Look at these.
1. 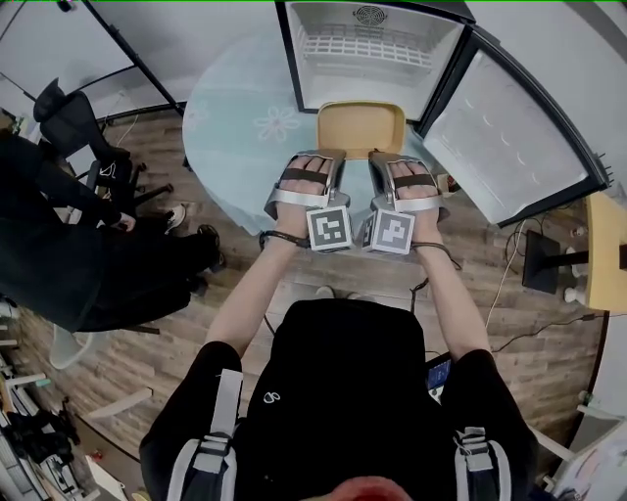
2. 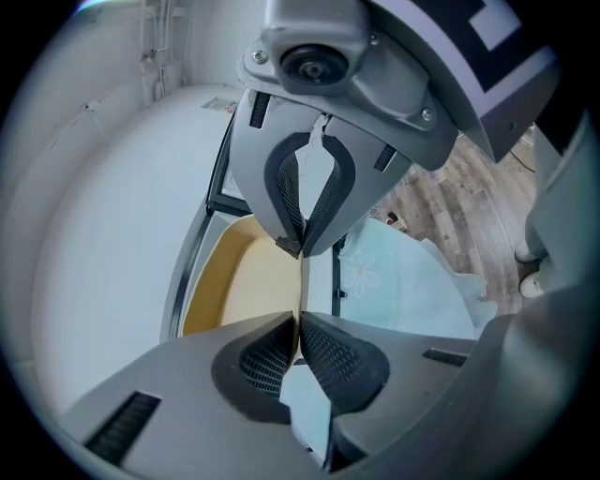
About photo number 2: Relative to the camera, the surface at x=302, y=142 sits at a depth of 7.2cm.
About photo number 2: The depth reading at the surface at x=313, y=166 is 37.3cm.
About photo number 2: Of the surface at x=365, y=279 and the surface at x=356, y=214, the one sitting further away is the surface at x=365, y=279.
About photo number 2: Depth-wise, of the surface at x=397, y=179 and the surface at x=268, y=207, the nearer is the surface at x=397, y=179.
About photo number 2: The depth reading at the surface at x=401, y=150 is 6.2cm.
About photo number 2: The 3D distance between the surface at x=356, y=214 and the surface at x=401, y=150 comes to 5.1cm.
